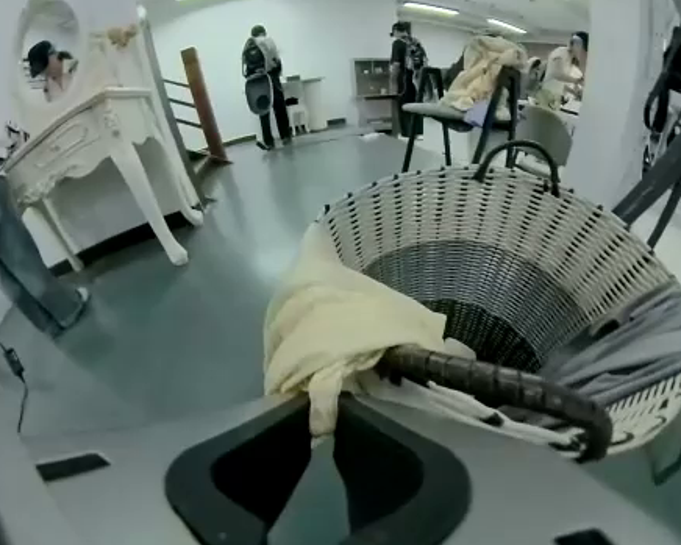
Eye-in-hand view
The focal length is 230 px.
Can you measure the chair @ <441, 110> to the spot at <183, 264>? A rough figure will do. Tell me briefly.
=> roughly 1290 mm
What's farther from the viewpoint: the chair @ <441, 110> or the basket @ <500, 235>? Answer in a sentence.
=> The farther one is the chair.
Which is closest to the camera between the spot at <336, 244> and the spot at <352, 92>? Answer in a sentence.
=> The spot at <336, 244> is in front.
